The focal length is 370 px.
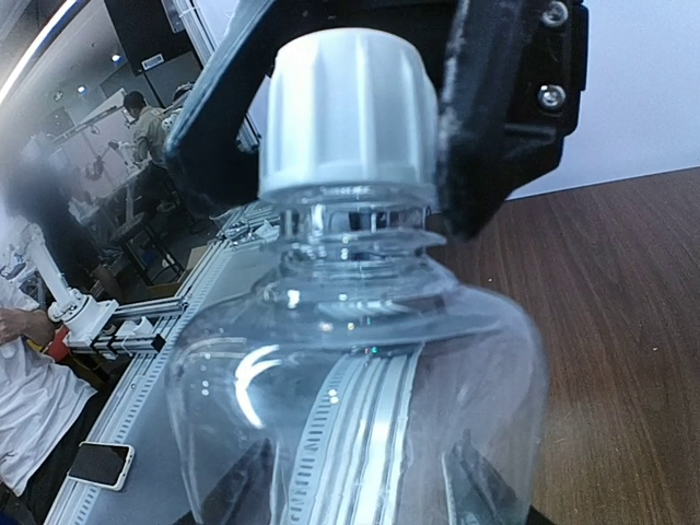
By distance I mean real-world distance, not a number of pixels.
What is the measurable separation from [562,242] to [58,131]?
4113 mm

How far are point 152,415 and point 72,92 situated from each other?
4065 mm

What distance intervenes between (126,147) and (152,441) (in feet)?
10.91

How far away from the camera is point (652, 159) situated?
0.55m

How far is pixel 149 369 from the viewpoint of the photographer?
2.007 ft

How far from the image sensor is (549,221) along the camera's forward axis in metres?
0.55

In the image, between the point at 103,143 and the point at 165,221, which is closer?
the point at 103,143

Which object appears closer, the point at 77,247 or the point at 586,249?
the point at 586,249

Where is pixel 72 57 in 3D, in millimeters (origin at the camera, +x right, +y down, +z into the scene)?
(-2956, -2120, 2681)

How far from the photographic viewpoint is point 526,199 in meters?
0.61

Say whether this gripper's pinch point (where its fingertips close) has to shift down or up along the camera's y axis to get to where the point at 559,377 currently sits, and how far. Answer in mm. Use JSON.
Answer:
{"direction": "down", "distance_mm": 71}

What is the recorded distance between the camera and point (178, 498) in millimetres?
370

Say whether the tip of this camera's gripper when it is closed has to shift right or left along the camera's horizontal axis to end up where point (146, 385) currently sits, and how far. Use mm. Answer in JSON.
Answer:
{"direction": "left", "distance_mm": 383}

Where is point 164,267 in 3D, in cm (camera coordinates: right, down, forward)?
(-153.5, 5.7, 272.2)

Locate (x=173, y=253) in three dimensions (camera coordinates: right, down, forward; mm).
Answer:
(-1568, -61, 2941)

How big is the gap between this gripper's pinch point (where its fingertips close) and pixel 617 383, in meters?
0.35

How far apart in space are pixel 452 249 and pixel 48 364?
99.7 cm

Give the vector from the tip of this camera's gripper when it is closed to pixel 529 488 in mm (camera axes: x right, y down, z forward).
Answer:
(156, 152, 174)

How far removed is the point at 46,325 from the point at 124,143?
291.3 cm

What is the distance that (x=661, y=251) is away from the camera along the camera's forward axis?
399 millimetres

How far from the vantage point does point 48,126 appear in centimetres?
264.2

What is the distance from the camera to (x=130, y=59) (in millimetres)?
605

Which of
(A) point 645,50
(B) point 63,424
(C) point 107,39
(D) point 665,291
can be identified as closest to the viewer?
(D) point 665,291

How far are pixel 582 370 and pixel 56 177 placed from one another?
3.60 m

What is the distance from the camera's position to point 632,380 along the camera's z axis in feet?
0.98

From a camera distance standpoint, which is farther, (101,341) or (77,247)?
(77,247)

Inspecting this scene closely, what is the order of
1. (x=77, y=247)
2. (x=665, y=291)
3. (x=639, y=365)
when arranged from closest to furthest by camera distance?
(x=639, y=365) → (x=665, y=291) → (x=77, y=247)
